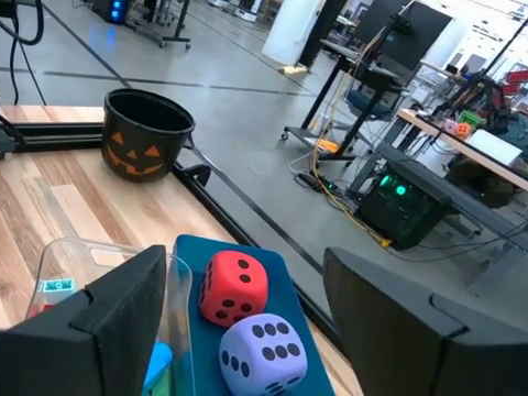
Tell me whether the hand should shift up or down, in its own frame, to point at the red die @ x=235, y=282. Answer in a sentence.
In the gripper frame, pointing straight at the red die @ x=235, y=282 requires the gripper to move down.
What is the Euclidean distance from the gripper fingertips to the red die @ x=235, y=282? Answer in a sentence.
The distance from the fingertips to the red die @ x=235, y=282 is 15.2 inches.
